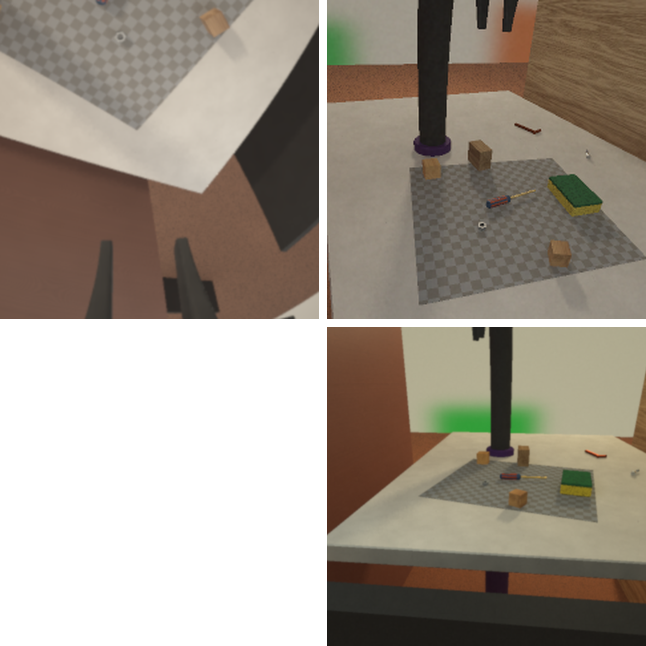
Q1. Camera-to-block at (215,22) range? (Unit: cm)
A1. 31.5 centimetres.

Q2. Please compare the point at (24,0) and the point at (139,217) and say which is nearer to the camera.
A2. The point at (24,0).

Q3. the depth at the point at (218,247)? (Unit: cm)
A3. 204.0 centimetres.

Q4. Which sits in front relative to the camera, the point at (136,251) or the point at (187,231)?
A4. The point at (136,251).

